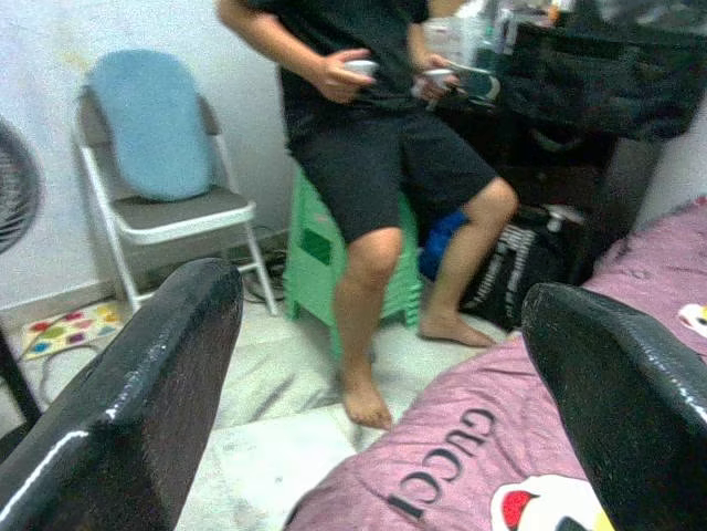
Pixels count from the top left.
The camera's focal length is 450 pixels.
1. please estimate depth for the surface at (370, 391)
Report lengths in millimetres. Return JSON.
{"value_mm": 1100}
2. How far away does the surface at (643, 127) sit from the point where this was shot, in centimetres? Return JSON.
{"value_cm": 102.0}
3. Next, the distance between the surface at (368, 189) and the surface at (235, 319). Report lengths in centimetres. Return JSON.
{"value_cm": 86.9}
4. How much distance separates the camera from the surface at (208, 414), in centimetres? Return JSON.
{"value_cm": 8.4}
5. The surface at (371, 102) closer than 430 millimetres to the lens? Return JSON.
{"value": false}
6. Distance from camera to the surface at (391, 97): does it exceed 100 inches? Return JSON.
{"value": false}
